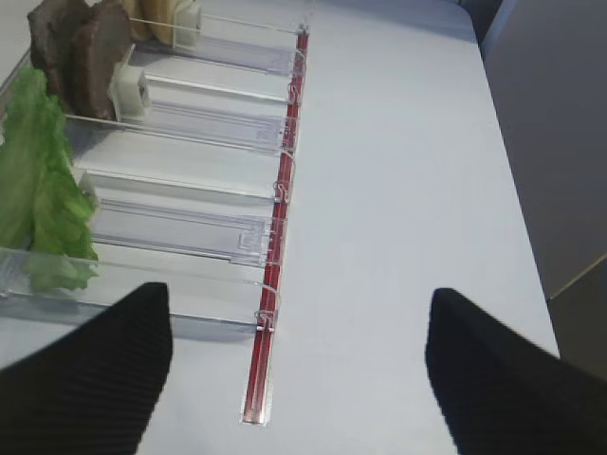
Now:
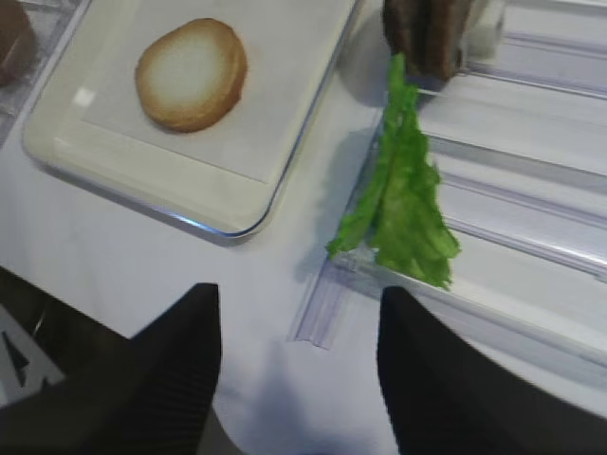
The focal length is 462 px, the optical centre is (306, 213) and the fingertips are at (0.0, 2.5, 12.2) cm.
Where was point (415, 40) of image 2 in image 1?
[65, 82]
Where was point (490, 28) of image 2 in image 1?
[133, 86]
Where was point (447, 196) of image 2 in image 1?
[103, 218]
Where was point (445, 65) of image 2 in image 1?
[92, 102]
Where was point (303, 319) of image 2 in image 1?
out of view
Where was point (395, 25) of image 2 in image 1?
[43, 64]
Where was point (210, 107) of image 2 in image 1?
out of view
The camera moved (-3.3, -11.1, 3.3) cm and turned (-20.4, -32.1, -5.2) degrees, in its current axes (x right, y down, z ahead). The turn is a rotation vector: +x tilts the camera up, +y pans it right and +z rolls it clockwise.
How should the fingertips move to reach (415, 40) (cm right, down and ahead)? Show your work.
In image 1: (65, 82)
Lens distortion: small
Without the rotation = (65, 82) rotated by (20.4, 32.1, 5.2) degrees = (350, -110)
Shift in y = -110 - 40 = -150 px
Pixels from centre = -110 - 213 = -323 px
Depth = (focal length * move down - pixels from centre * move ahead) / shift = (462 * (-11.1) - (-323) * 3.3) / (-150) = (-5128.2 - (-1065.9)) / (-150) = -4062.3 / (-150) = 27.1 cm
Right of the camera = (x - centre x) * depth / focal length = (415 - 306) * 27.1 / 462 = 6.4 cm
Down from the camera = (y - centre y) * depth / focal length = (40 - 213) * 27.1 / 462 = -10.1 cm
Offset = (right, down, depth) - fingertips = (6.4, -10.1, 27.1) - (0.0, 2.5, 12.2) = (6.4, -12.6, 14.9) cm
Between the fingers? no
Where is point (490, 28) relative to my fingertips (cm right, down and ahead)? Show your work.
In image 1: (133, 86)
Lens distortion: small
Without the rotation = (133, 86) rotated by (20.4, 32.1, 5.2) degrees = (419, -118)
Shift in y = -118 - 28 = -146 px
Pixels from centre = -118 - 213 = -331 px
Depth = (focal length * move down - pixels from centre * move ahead) / shift = (462 * (-11.1) - (-331) * 3.3) / (-146) = (-5128.2 - (-1092.3)) / (-146) = -4035.9 / (-146) = 27.6 cm
Right of the camera ~ 11.0 cm
Down from the camera ~ -10.9 cm
Offset = (right, down, depth) - fingertips = (11.0, -10.9, 27.6) - (0.0, 2.5, 12.2) = (11.0, -13.4, 15.4) cm
Between the fingers? no
